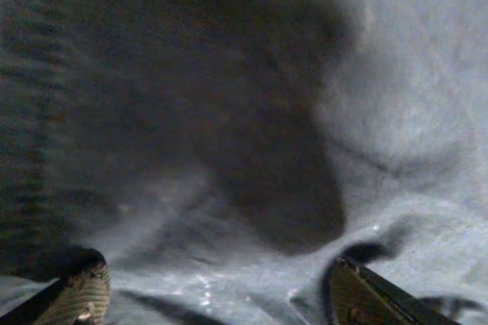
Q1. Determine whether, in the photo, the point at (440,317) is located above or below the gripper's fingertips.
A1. below

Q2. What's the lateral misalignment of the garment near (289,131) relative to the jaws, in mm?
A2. right by 24

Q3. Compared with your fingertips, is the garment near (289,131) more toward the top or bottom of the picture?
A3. top

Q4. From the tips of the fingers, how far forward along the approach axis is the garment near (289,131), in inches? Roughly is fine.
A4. 1

